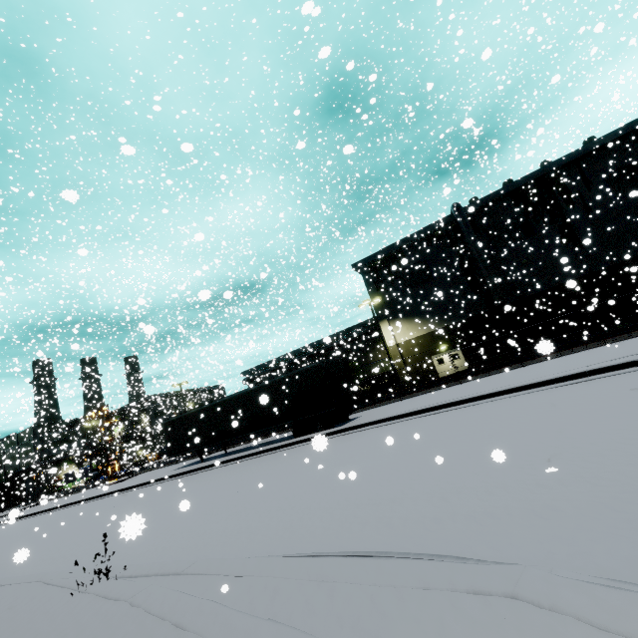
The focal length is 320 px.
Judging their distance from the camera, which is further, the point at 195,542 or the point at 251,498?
the point at 251,498

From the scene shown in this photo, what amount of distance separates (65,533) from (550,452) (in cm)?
1683

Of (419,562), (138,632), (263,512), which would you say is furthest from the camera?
(263,512)

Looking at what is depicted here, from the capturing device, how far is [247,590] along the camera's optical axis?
3.29 m

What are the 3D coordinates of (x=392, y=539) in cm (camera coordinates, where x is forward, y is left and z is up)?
(392, -90, -272)

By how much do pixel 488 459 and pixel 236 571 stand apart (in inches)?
176

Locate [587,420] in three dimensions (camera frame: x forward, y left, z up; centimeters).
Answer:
(609, -513, -193)

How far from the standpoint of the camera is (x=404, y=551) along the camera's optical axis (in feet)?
11.8

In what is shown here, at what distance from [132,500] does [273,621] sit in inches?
691

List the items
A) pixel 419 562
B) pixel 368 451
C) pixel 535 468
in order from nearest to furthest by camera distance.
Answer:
pixel 419 562, pixel 535 468, pixel 368 451

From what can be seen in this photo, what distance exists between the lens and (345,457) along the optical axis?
9969 mm

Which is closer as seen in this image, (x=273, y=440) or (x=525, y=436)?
(x=525, y=436)

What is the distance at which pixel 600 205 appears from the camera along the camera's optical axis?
2839 centimetres

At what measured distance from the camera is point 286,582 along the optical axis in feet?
10.5

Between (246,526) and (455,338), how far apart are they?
31367mm

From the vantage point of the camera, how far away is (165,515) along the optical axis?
984cm

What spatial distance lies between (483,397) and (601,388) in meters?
4.08

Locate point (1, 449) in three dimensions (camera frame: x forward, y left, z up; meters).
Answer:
(75.94, 75.58, -30.97)

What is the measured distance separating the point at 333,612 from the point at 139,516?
1.77 meters

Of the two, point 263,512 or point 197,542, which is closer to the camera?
point 197,542

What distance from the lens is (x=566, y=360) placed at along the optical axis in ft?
46.2

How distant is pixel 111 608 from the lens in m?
3.92

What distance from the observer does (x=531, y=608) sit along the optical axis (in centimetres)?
198
